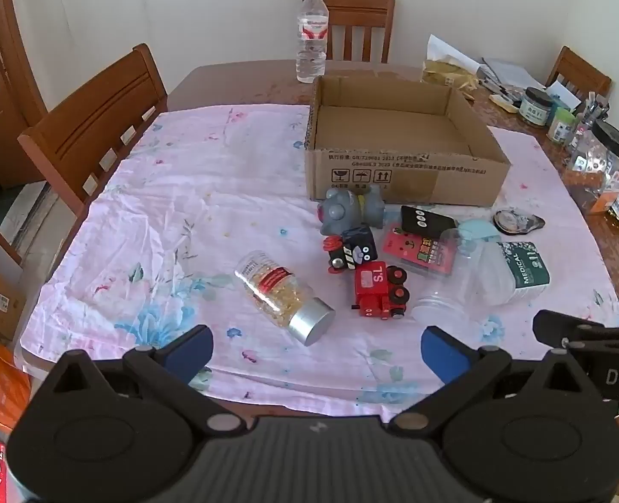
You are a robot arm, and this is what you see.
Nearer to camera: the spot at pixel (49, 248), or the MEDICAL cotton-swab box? The MEDICAL cotton-swab box
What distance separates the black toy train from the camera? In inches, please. 11.5 inches
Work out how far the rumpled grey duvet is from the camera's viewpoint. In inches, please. No rumpled grey duvet in view, so I can't say.
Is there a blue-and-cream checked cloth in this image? No
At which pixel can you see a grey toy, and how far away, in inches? (349, 210), 13.1 inches
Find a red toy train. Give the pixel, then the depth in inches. (379, 291), 11.0 inches
